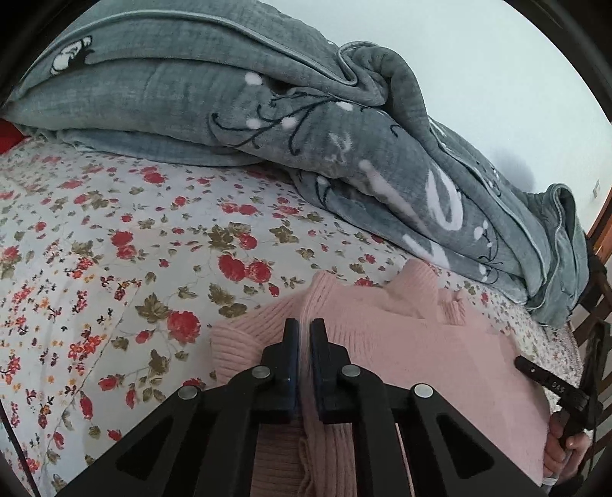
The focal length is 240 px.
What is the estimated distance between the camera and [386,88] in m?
0.231

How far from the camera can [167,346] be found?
104mm

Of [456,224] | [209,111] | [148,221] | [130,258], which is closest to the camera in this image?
[130,258]

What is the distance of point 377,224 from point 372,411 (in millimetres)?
246

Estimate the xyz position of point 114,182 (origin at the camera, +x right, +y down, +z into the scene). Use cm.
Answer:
(-19.3, -8.6, 17.3)

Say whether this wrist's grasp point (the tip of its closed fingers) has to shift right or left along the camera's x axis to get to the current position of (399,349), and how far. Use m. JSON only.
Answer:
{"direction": "right", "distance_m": 0.066}

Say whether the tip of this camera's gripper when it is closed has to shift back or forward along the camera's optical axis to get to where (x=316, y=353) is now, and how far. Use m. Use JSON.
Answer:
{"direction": "back", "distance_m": 0.040}

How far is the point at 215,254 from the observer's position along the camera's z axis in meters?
0.167

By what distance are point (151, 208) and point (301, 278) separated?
0.146 metres

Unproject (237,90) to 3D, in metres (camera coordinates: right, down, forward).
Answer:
(-0.064, -0.172, 0.178)

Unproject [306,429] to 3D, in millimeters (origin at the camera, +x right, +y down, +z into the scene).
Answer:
(2, 69, 82)

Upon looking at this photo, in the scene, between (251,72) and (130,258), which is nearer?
(130,258)

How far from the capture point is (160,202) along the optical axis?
0.183 metres

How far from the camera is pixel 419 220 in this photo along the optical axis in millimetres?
265

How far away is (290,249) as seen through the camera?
20.6 cm

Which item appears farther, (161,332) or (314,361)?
(161,332)

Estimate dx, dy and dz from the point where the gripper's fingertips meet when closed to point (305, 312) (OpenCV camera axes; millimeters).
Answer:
(2, -8, 2)

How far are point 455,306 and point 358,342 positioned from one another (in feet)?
0.530

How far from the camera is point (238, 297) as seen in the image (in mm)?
150

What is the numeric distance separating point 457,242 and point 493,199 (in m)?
0.108

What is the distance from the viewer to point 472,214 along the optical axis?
270 mm

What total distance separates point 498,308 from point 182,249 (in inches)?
18.24

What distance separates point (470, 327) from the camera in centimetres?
20.0

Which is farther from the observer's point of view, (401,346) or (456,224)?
(456,224)

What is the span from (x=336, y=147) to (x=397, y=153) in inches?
2.69

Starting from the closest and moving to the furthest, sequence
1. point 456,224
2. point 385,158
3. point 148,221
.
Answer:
point 148,221
point 385,158
point 456,224

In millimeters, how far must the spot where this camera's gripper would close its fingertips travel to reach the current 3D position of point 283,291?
46
